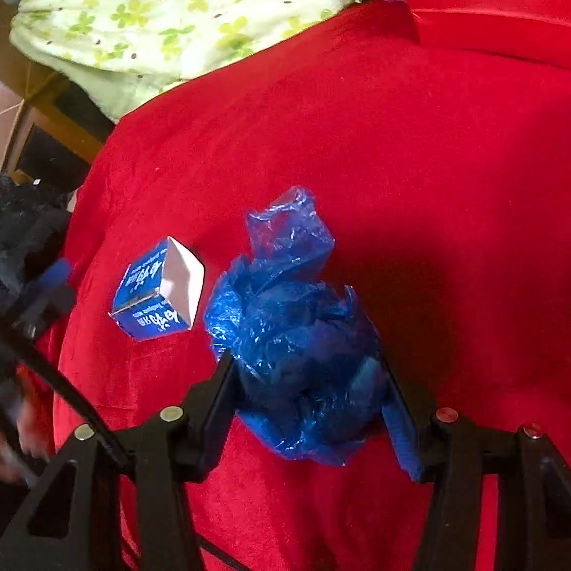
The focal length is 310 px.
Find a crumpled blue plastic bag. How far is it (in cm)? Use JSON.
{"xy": [295, 336], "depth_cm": 10.4}
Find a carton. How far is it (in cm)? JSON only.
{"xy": [160, 291], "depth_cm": 20.6}
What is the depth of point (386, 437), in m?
0.118
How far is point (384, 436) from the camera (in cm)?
11.9
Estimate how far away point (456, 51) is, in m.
0.185
